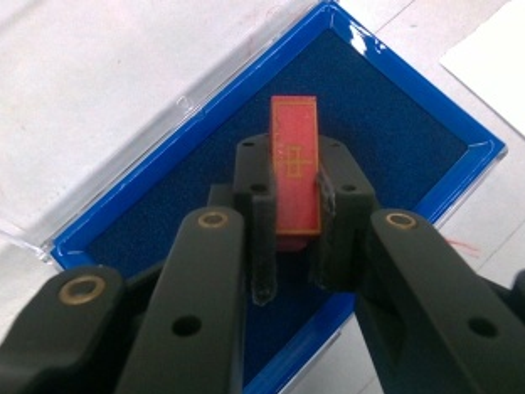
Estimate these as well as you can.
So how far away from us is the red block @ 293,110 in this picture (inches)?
~3.9 inches
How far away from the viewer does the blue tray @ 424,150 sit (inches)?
~4.9 inches
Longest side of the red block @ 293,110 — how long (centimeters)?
~3.8 centimeters
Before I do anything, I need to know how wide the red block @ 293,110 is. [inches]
~0.4 inches
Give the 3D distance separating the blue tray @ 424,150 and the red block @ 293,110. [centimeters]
~5.3 centimeters
